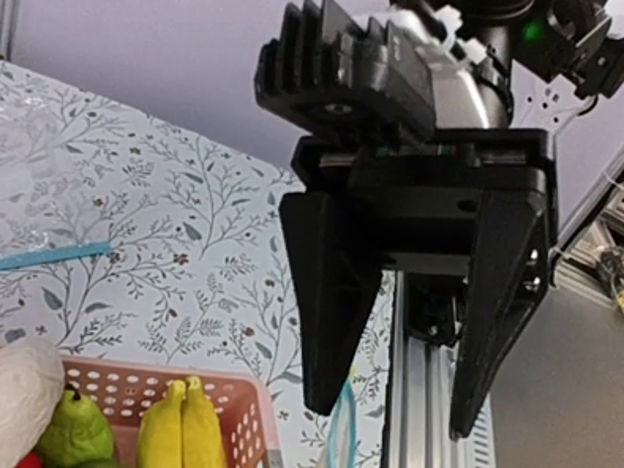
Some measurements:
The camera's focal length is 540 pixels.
<question>Find out if the spot at pixel (583, 95) is farther than 0.2 meters from the camera
(1) No
(2) Yes</question>
<answer>2</answer>
<question>Quick one: depth of the spot at pixel (473, 407)?
(1) 0.321 meters
(2) 0.159 meters
(3) 0.226 meters</question>
<answer>2</answer>
<question>Depth check: which is nearer the camera, the spot at pixel (63, 54) or the spot at pixel (359, 310)?
(1) the spot at pixel (63, 54)
(2) the spot at pixel (359, 310)</question>
<answer>2</answer>
<question>Estimate the distance between the camera and the spot at pixel (293, 185).
(1) 0.780 meters
(2) 0.462 meters</question>
<answer>1</answer>
